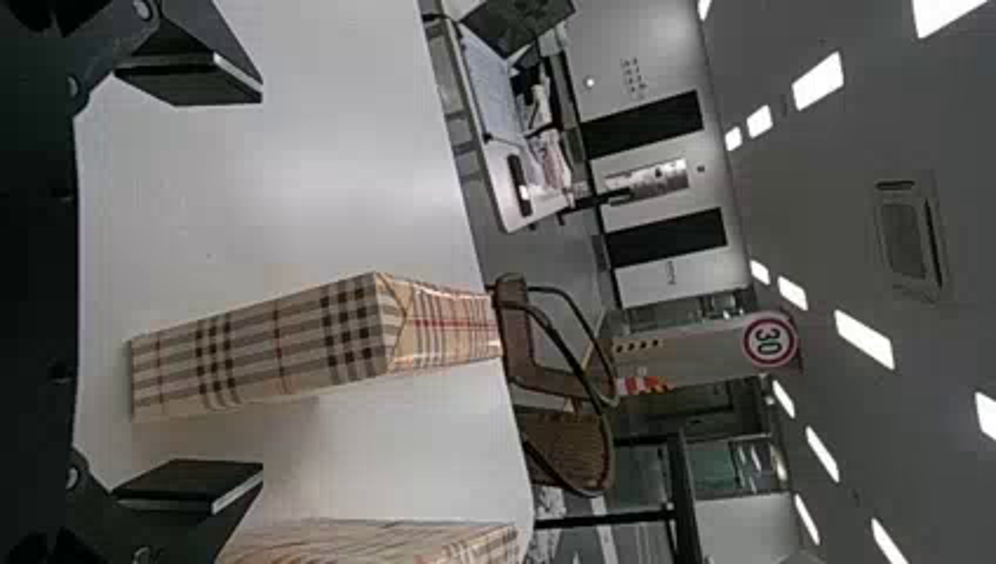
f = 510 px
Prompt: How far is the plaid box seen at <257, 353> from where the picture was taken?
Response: Close to 159 millimetres.

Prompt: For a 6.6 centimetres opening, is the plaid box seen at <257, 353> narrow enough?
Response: Yes.

